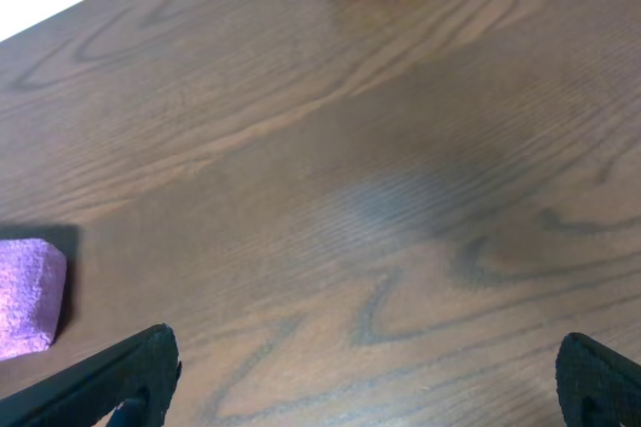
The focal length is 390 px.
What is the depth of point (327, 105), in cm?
38.7
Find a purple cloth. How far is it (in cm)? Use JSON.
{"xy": [22, 264], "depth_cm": 34.3}
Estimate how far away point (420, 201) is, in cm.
33.3
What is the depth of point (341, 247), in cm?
33.3
